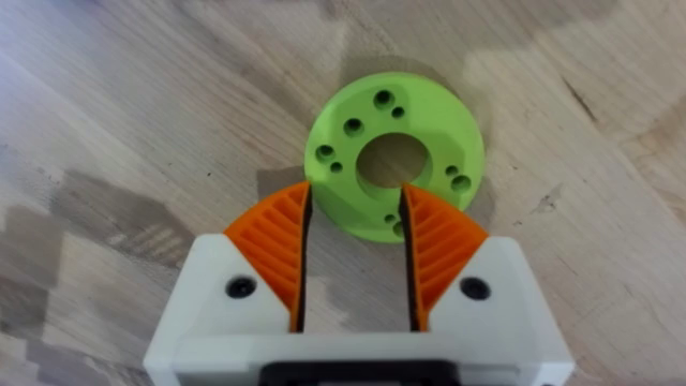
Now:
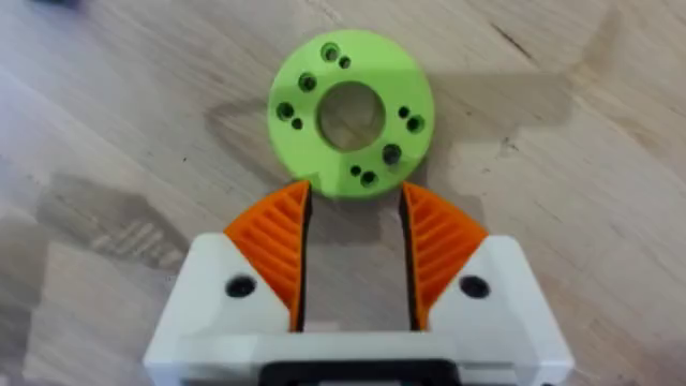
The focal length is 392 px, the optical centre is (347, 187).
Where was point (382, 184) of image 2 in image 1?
hidden
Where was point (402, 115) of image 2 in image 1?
[448, 170]
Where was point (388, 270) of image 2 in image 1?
[401, 297]
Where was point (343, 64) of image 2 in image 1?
[395, 115]
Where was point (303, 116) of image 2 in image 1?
[344, 160]
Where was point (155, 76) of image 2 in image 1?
[181, 85]
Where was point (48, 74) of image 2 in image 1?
[57, 66]
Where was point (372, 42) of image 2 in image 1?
[432, 95]
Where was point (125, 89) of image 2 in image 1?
[147, 94]
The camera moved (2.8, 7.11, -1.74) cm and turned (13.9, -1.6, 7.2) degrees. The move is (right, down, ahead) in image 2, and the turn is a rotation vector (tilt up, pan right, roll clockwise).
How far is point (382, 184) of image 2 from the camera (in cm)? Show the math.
Same point in image 1: hidden, so can't triangulate
Depth ≈ 21.2 cm
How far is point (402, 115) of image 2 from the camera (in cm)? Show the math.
Same point in image 1: (448, 170)
Lens distortion: small
Corrected for the turn = (448, 170) rotated by (-13.9, 1.6, -7.2) degrees = (464, 252)
Disparity in y = 252 - 115 = 137 px
Pixels from centre = 252 - 187 = 65 px
Depth = (focal length · move down - pixels from centre · move ahead) / disparity = (392 · 7.11 - 65 · (-1.74)) / 137 = (2787.12 - (-113.1)) / 137 = 2900.22 / 137 = 21.2 cm
